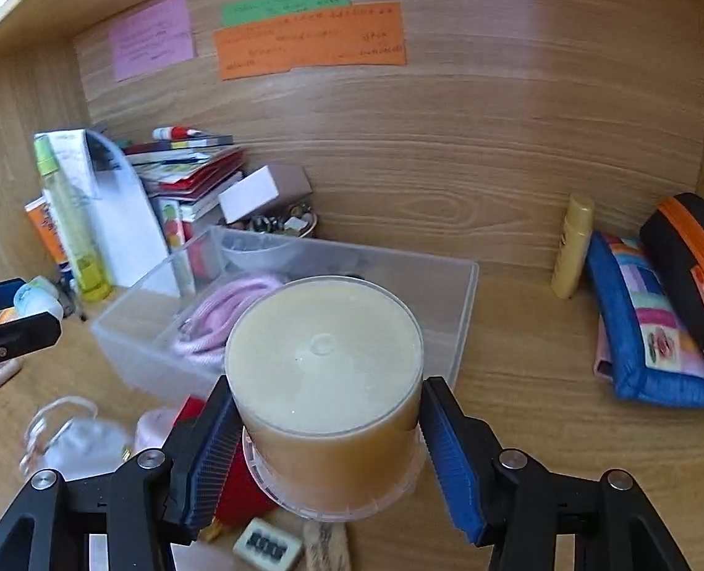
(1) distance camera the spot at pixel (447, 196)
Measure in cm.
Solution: 38.1 centimeters
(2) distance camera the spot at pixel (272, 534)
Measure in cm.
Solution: 17.6 centimeters
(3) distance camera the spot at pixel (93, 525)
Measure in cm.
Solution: 5.4 centimeters
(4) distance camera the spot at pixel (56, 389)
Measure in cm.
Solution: 28.4 centimeters
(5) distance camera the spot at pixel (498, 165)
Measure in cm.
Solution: 34.4 centimeters
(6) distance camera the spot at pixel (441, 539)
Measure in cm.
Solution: 18.2 centimeters
